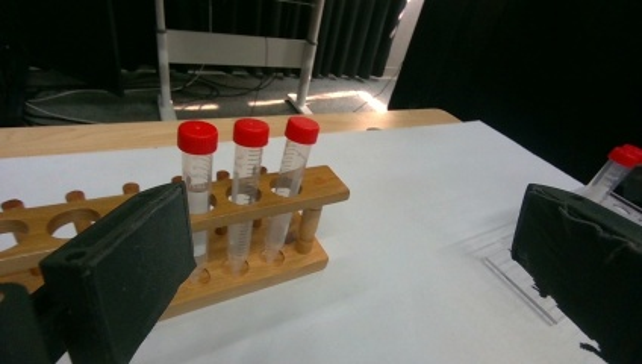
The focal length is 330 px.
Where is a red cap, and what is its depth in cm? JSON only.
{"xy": [197, 132], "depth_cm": 17.4}
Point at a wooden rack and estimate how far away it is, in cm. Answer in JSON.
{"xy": [34, 223], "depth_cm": 16.2}
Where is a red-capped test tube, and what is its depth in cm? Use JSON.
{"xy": [302, 128], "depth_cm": 20.2}
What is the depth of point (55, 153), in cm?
35.9
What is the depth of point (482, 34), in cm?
135.1
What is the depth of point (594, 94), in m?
1.01
